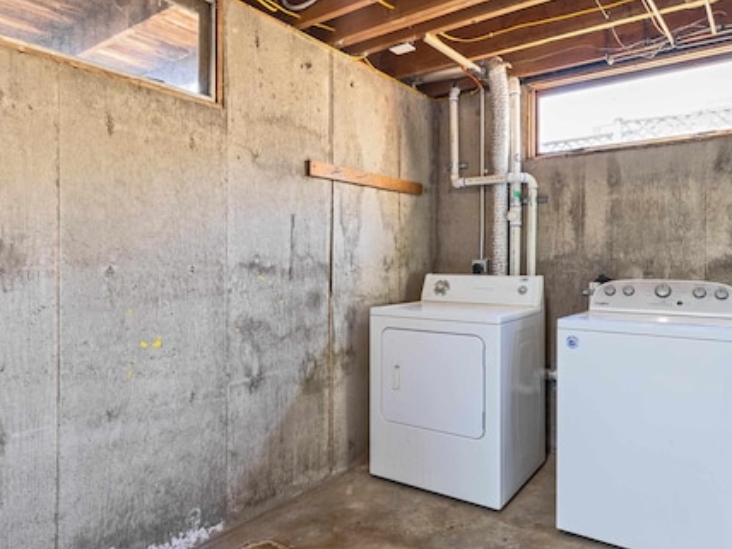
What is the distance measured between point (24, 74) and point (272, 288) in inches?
49.0

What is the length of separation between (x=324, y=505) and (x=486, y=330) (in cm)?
120

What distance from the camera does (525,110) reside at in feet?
10.3

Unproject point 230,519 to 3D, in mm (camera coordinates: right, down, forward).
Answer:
(-598, 1097, 2378)

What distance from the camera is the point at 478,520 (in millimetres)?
2377

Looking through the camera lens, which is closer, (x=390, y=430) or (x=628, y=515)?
(x=628, y=515)

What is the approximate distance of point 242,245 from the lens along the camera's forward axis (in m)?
2.38

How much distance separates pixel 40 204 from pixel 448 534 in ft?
6.83

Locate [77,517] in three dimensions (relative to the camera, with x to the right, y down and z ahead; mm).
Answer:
(-998, 848, 1906)

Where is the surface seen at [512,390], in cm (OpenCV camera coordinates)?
(74, 58, 249)

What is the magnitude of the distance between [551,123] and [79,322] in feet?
9.02

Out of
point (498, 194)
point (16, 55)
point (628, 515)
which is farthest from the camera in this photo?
point (498, 194)

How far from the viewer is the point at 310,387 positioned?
2.73 m

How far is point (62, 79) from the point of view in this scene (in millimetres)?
1825

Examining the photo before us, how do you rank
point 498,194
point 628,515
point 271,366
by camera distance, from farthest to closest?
point 498,194 > point 271,366 > point 628,515

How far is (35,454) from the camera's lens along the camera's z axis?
1.80 meters

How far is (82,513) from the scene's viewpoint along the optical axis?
75.5 inches

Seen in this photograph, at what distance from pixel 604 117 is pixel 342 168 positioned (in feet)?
5.25

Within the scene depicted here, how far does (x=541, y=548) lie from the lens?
6.97ft

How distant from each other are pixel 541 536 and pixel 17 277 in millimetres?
2270

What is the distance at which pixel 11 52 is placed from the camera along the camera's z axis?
5.62 ft

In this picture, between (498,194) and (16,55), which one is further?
(498,194)

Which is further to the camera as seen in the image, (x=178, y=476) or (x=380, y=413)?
(x=380, y=413)
